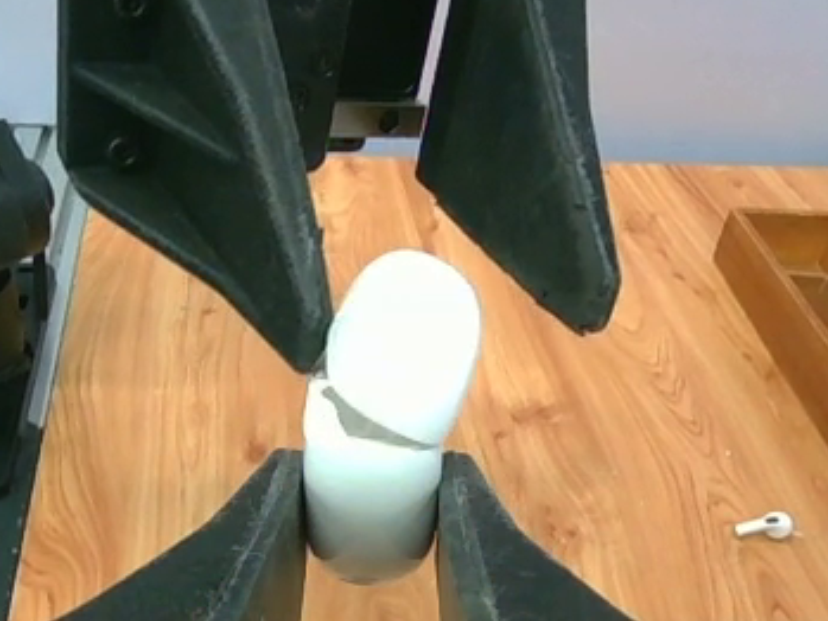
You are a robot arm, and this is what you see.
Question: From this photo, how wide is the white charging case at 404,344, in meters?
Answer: I'd estimate 0.021 meters.

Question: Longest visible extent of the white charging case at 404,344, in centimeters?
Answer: Around 4.9 centimeters long.

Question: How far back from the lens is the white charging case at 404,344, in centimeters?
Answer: Looks like 13.0 centimeters.

